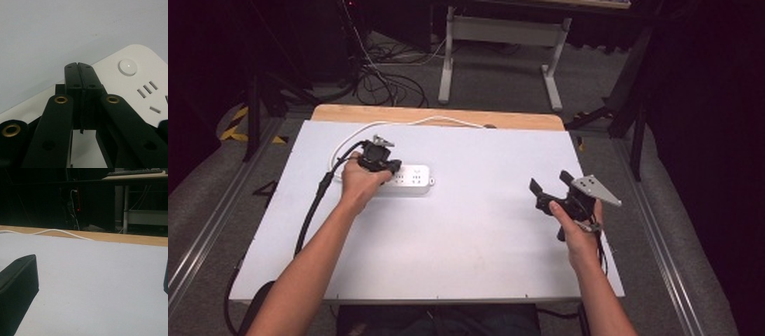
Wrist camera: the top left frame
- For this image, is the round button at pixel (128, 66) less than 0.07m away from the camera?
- No
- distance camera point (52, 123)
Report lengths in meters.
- Approximately 0.060m
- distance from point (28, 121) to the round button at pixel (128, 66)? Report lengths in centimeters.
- Approximately 8.9cm
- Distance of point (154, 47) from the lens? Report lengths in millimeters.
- Approximately 188mm
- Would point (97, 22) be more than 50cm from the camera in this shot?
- No
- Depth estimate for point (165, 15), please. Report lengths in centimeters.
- Approximately 21.6cm
